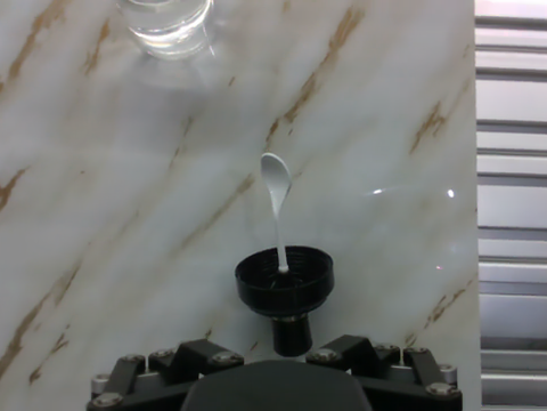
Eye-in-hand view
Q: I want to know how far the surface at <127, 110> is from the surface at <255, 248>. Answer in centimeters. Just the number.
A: 14.1
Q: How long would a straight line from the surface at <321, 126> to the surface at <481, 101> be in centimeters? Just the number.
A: 12.4
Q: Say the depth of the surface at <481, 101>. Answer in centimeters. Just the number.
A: 39.0
